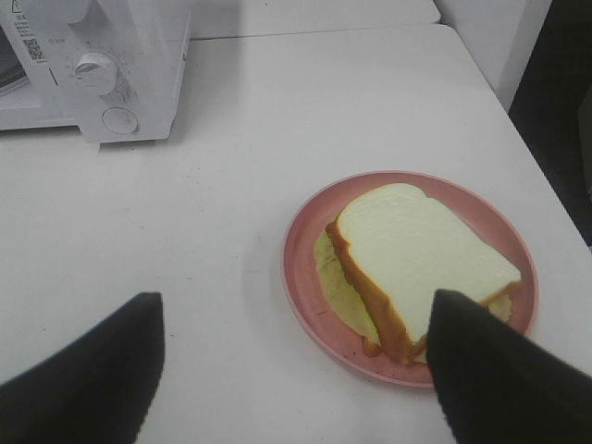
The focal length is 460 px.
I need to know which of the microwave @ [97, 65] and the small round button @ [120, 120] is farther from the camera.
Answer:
small round button
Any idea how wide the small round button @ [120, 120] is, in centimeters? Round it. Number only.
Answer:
4
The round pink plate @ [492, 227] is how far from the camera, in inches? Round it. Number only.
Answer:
16
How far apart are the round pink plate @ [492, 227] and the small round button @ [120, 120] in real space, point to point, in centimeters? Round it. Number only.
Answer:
39
